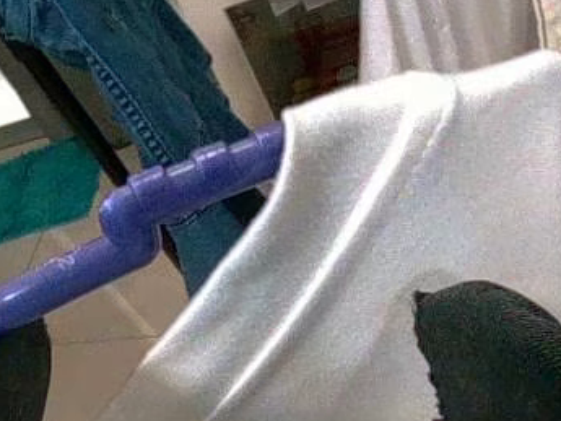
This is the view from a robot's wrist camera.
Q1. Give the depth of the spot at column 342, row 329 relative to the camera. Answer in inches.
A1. 4.6

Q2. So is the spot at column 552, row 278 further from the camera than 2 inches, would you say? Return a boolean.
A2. true

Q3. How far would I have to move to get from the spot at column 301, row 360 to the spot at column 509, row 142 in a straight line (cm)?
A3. 5.2

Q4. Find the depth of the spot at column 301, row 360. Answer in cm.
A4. 12.0

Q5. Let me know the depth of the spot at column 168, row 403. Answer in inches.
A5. 4.5

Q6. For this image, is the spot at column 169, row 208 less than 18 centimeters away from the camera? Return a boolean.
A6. true

